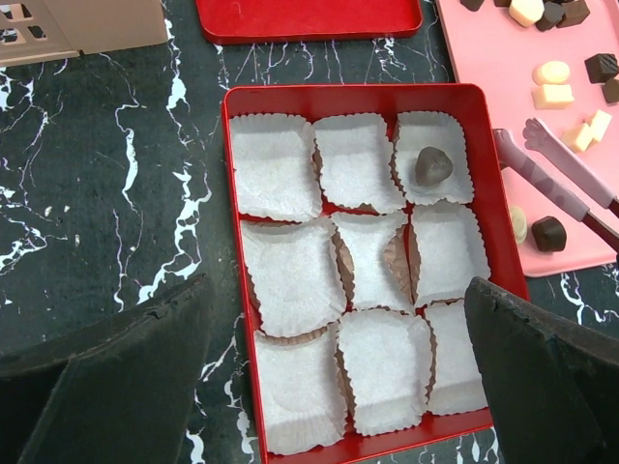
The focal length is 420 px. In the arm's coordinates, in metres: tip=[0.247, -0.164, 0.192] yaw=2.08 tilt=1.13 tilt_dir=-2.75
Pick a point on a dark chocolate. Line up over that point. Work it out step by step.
Dark chocolate: at (616, 87)
Going straight down, the gripper lands at: (285, 312)
Error right in the image ≈ 0.327 m
Error up in the image ≈ 0.231 m
Image right, in the arm's axes = (cos(yaw), sin(yaw)) = (cos(2.08), sin(2.08)) = (-0.487, 0.873)
Image up, in the arm's axes = (-sin(yaw), cos(yaw)) = (-0.873, -0.487)
Move = error right · image right + error up · image up = 0.327 · (-0.487, 0.873) + 0.231 · (-0.873, -0.487) = (-0.361, 0.173) m
New position = tip + move = (0.247, -0.164) + (-0.361, 0.173) = (-0.114, 0.009) m
Distance to move = √((-0.361)² + 0.173²) = 0.400 m
Lined up already (within 0.02 m)? 0.400 ≥ 0.02, so no
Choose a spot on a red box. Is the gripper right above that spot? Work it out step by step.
Red box: at (317, 101)
Going straight down, the gripper lands at: (285, 312)
Error right in the image ≈ 0.015 m
Error up in the image ≈ 0.153 m
Image right, in the arm's axes = (cos(yaw), sin(yaw)) = (cos(2.08), sin(2.08)) = (-0.487, 0.873)
Image up, in the arm's axes = (-sin(yaw), cos(yaw)) = (-0.873, -0.487)
Move = error right · image right + error up · image up = 0.015 · (-0.487, 0.873) + 0.153 · (-0.873, -0.487) = (-0.141, -0.061) m
New position = tip + move = (0.247, -0.164) + (-0.141, -0.061) = (0.106, -0.225) m
Distance to move = √((-0.141)² + (-0.061)²) = 0.154 m
Lined up (within 0.02 m)? 0.154 ≥ 0.02, so no
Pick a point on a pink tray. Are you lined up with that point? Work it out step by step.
Pink tray: at (499, 50)
Going straight down, the gripper lands at: (285, 312)
Error right in the image ≈ 0.202 m
Error up in the image ≈ 0.259 m
Image right, in the arm's axes = (cos(yaw), sin(yaw)) = (cos(2.08), sin(2.08)) = (-0.487, 0.873)
Image up, in the arm's axes = (-sin(yaw), cos(yaw)) = (-0.873, -0.487)
Move = error right · image right + error up · image up = 0.202 · (-0.487, 0.873) + 0.259 · (-0.873, -0.487) = (-0.324, 0.050) m
New position = tip + move = (0.247, -0.164) + (-0.324, 0.050) = (-0.077, -0.114) m
Distance to move = √((-0.324)² + 0.050²) = 0.328 m
Lined up (within 0.02 m)? 0.328 ≥ 0.02, so no
